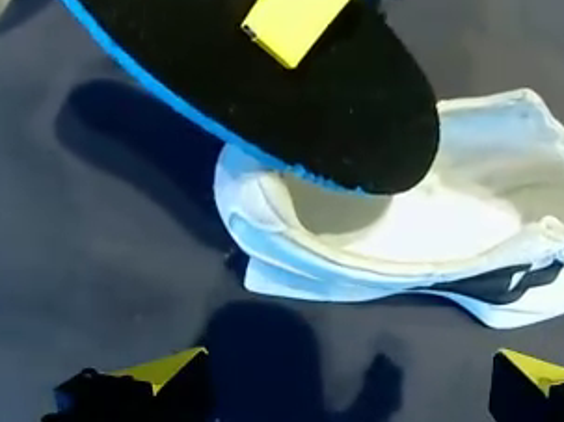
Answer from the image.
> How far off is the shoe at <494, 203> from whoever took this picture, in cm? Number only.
20.6
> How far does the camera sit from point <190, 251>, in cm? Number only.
23.1
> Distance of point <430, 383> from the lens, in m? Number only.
0.212
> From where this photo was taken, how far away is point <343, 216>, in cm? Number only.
19.5
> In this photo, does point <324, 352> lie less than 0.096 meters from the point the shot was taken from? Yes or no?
No.
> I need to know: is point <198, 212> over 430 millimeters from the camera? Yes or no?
No.
